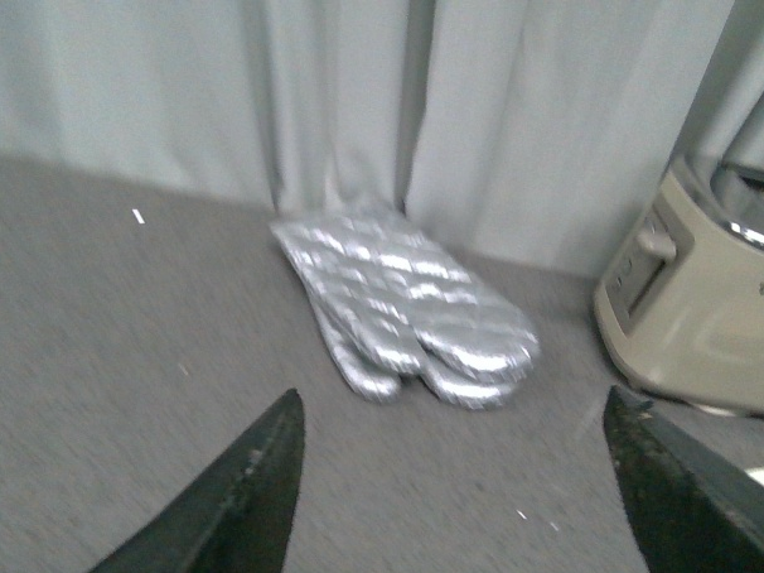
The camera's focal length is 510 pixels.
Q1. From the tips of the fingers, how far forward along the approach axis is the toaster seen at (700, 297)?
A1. 28.3 centimetres.

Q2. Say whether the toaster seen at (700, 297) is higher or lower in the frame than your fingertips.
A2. Higher.

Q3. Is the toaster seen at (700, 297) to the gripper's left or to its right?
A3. Right.

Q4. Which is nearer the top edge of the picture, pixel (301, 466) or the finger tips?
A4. The finger tips.

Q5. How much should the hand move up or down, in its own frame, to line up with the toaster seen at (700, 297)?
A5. Down by 13.0 centimetres.

